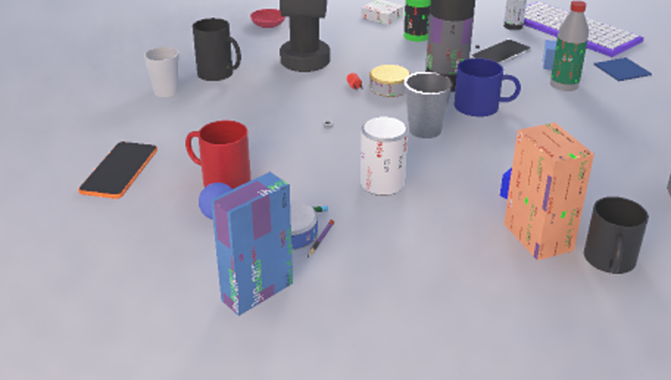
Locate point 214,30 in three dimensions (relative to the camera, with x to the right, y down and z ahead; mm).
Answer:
(-257, -338, 1593)

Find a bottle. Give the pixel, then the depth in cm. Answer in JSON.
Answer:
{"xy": [417, 11], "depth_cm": 170.7}

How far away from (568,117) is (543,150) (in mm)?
463

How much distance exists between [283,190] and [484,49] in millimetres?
890

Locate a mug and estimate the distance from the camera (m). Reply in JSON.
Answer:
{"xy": [214, 49], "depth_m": 1.541}

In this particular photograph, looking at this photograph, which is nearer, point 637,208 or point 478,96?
point 637,208

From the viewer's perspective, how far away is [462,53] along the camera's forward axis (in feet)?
4.92

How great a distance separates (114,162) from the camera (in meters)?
1.31

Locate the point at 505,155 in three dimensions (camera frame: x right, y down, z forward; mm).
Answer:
(302, -62, 1346)

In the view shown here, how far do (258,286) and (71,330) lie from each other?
0.25m

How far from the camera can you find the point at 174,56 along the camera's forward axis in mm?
1482

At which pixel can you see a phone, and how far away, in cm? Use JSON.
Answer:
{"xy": [503, 52], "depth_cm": 168.4}

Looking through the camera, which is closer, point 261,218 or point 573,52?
point 261,218

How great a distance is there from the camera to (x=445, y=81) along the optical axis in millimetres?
1382

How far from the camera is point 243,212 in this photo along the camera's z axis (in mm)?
937

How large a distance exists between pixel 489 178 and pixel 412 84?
0.782 feet

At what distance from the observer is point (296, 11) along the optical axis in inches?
61.14

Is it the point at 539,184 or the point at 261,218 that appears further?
the point at 539,184

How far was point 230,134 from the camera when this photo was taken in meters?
1.27

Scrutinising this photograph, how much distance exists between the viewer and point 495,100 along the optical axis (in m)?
1.45
